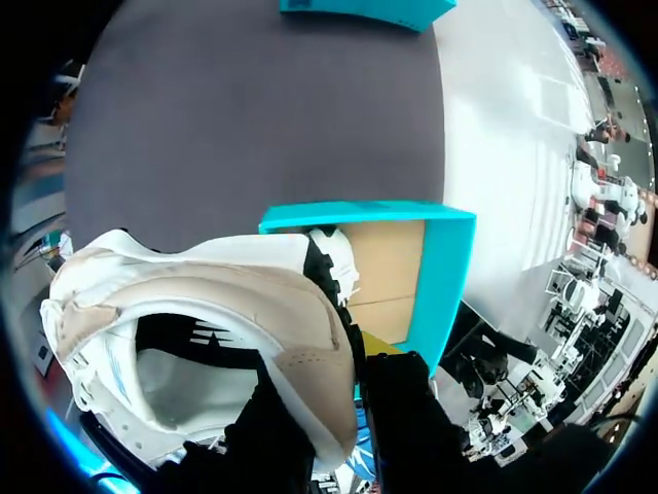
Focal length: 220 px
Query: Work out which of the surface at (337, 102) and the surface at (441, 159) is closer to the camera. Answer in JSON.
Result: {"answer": "surface at (337, 102)"}
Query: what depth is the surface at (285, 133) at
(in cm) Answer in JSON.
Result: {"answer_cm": 30.5}
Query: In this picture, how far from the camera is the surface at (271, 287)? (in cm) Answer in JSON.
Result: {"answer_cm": 8.1}
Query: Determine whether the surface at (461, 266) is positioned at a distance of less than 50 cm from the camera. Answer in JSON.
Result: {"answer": true}
